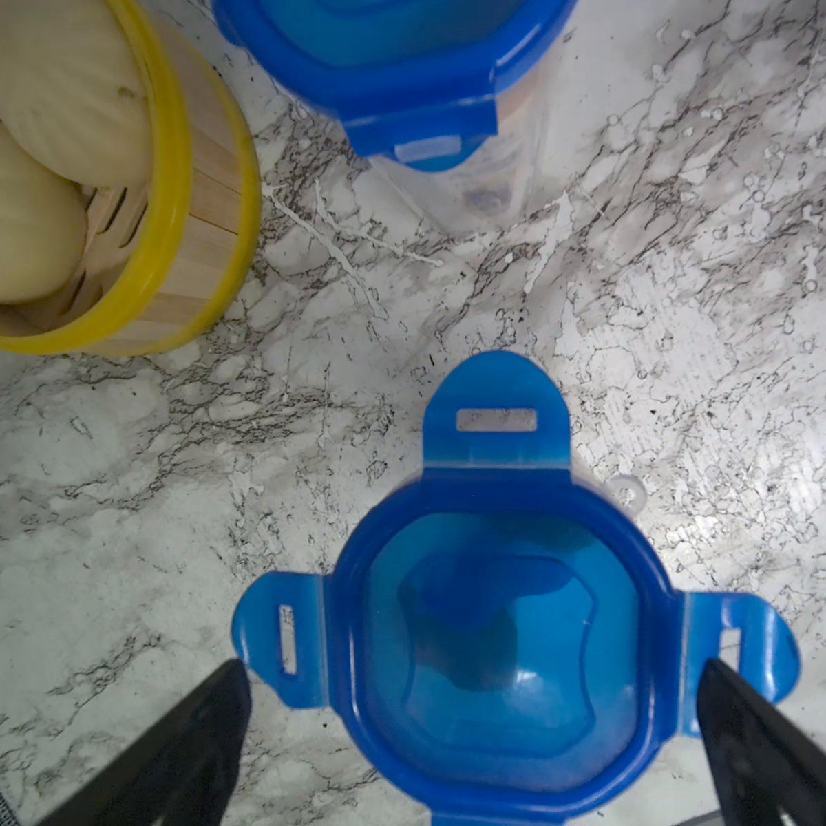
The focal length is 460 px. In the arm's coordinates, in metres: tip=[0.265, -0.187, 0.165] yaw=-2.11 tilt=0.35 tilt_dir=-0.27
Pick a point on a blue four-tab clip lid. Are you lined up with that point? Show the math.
Blue four-tab clip lid: at (501, 608)
Where the gripper would land: (464, 664)
Error right in the image ≈ 0.008 m
Error up in the image ≈ 0.012 m
Image right, in the arm's axes = (cos(yaw), sin(yaw)) = (cos(-2.11), sin(-2.11)) = (-0.513, -0.858)
Image up, in the arm's axes = (-sin(yaw), cos(yaw)) = (0.858, -0.513)
Move = error right × image right + error up × image up = 0.008 × (-0.513, -0.858) + 0.012 × (0.858, -0.513) = (0.006, -0.013) m
New position = tip + move = (0.265, -0.187) + (0.006, -0.013) = (0.271, -0.200) m
Distance to move = √(0.006² + (-0.013)²) = 0.014 m
Lined up (within 0.02 m)? 0.014 < 0.02, so yes
